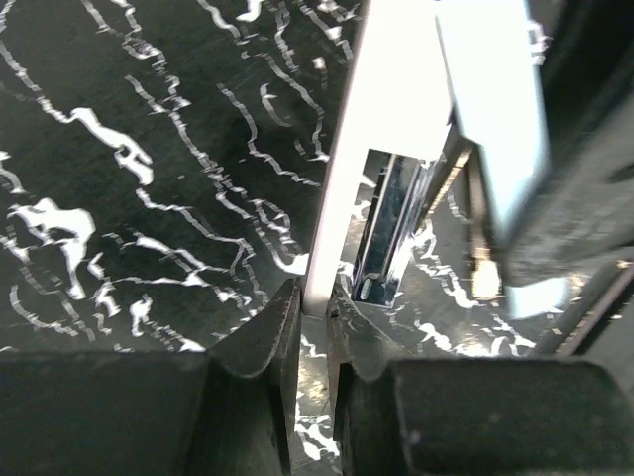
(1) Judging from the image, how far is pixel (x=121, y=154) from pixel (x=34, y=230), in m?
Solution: 0.061 m
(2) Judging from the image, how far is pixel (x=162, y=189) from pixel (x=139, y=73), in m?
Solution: 0.064 m
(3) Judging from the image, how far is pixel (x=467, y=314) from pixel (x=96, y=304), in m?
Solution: 0.241 m
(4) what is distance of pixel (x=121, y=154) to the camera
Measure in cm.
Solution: 21.2 cm
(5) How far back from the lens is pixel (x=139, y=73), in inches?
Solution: 8.3 in
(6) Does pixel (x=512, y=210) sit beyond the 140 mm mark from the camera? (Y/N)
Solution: N
